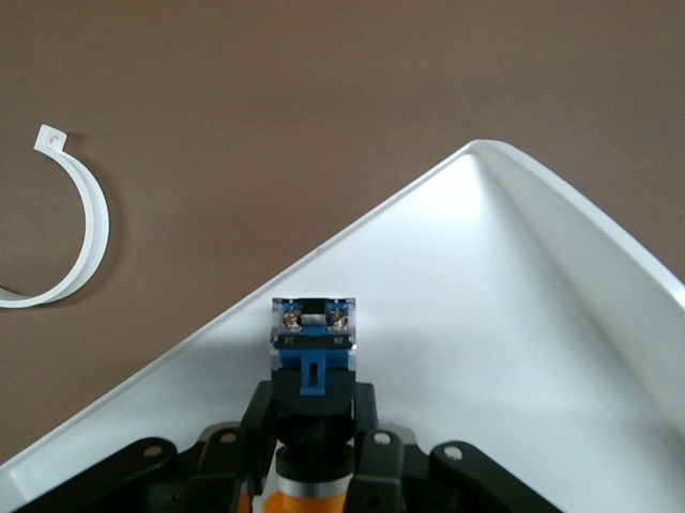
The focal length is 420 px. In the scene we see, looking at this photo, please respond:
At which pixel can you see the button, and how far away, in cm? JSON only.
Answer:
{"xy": [311, 353], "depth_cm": 13.6}

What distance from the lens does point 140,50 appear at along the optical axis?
15.96 inches

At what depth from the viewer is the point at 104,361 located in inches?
16.04

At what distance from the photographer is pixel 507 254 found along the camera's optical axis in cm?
17.5

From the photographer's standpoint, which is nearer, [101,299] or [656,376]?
[656,376]

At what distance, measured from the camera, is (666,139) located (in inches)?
14.50

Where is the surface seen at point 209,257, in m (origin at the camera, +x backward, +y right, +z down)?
(-0.400, -0.131, -0.001)

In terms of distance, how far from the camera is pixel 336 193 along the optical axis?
0.391 metres

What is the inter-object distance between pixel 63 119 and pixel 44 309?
0.192 metres

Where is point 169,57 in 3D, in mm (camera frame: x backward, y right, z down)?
(-403, -172, -198)

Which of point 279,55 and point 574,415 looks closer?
point 574,415

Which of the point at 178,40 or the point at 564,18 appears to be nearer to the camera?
the point at 564,18

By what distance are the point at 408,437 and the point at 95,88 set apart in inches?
17.64

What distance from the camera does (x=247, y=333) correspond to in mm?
175

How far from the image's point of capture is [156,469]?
0.341 feet

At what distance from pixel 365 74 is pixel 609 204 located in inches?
9.99

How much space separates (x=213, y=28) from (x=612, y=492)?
46.4cm

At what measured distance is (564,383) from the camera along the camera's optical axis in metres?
0.177
